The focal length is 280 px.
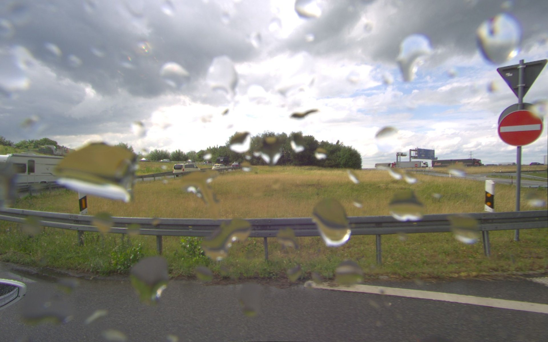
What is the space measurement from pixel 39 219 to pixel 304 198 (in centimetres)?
1762

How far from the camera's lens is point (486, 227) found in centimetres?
488

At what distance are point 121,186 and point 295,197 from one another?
14.0 metres

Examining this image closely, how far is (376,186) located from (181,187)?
1872 centimetres

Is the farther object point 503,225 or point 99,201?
point 99,201

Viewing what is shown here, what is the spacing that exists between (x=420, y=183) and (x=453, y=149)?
2539cm

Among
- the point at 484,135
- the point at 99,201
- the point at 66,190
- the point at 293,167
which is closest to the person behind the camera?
the point at 484,135

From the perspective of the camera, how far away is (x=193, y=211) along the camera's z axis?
12607mm

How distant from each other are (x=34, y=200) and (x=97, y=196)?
306 centimetres

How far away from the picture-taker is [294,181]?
3172cm

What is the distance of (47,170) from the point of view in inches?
896

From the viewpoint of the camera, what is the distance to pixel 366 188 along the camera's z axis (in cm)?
2658

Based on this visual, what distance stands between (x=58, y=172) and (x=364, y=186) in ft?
90.3

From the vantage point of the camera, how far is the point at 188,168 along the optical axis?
138 feet

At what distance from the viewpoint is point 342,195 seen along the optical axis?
23384 millimetres

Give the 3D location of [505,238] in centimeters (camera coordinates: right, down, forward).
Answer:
(540, 140, 657)

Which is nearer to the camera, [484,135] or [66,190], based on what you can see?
[484,135]

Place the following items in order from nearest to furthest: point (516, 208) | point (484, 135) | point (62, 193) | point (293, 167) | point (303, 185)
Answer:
point (484, 135) → point (516, 208) → point (62, 193) → point (303, 185) → point (293, 167)

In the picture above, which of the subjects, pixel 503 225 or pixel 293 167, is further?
pixel 293 167

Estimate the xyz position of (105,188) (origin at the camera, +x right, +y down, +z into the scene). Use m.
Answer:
(-12.76, 0.87, 21.20)

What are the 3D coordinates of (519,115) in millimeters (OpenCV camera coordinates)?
(5218, -1242, 5968)

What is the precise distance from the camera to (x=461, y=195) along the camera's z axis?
20.4 meters

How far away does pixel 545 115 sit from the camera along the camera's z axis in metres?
5.94
